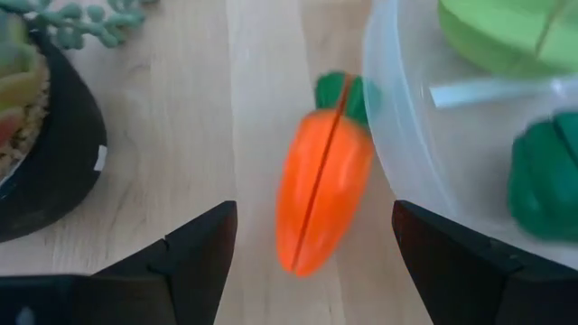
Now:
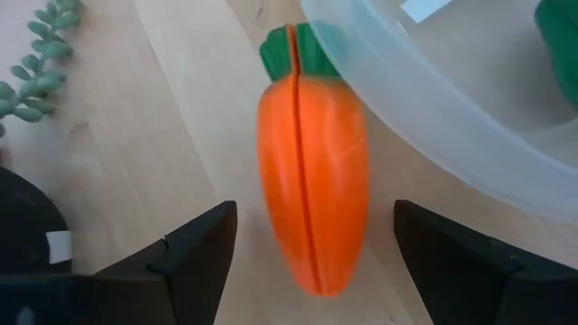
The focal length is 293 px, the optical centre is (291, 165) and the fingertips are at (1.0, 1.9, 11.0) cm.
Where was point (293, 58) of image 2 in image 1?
[340, 100]
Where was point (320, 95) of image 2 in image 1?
[349, 135]
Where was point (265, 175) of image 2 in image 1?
[285, 176]
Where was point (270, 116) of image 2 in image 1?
[306, 132]
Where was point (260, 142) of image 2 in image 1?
[292, 149]
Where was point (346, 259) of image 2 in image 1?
[322, 252]
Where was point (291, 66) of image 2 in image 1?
[337, 104]
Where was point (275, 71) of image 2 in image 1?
[323, 102]
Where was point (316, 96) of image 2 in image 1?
[347, 135]
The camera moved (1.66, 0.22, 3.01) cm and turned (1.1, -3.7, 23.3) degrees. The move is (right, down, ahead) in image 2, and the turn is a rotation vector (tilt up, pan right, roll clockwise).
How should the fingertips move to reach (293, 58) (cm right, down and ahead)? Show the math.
Match in image 1: (340, 100)
Lens distortion: small
Without the rotation = (340, 100) rotated by (-1.1, 3.7, -23.3) degrees = (330, 87)
Disparity in x = 330 − 293 = 37 px
Pixels from centre = 330 − 291 = 39 px
Depth = (focal length × move right − pixels from centre × move ahead) / disparity = (293 × 1.66 − 39 × 3.01) / 37 = (486.38 − 117.39) / 37 = 368.99 / 37 = 10.0 cm
Right of the camera = (x − centre x) × depth / focal length = (293 − 291) × 10.0 / 293 = 0.1 cm
Down from the camera = (y − centre y) × depth / focal length = (58 − 165) × 10.0 / 293 = -3.7 cm
From the fingertips = (right, down, depth) − fingertips = (0.1, -3.7, 10.0) − (1.0, 1.9, 11.0) = (-0.9, -5.6, -1.0) cm
Between the fingers? no
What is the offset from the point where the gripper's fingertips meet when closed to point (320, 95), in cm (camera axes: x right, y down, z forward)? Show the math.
Match in image 1: (349, 135)
Lens distortion: small
Without the rotation = (349, 135) rotated by (-1.1, 3.7, -23.3) degrees = (352, 116)
Disparity in x = 352 − 320 = 32 px
Pixels from centre = 352 − 291 = 61 px
Depth = (focal length × move right − pixels from centre × move ahead) / disparity = (293 × 1.66 − 61 × 3.01) / 32 = (486.38 − 183.61) / 32 = 302.77 / 32 = 9.5 cm
Right of the camera = (x − centre x) × depth / focal length = (320 − 291) × 9.5 / 293 = 0.9 cm
Down from the camera = (y − centre y) × depth / focal length = (95 − 165) × 9.5 / 293 = -2.3 cm
From the fingertips = (right, down, depth) − fingertips = (0.9, -2.3, 9.5) − (1.0, 1.9, 11.0) = (-0.1, -4.2, -1.5) cm
Between the fingers? no
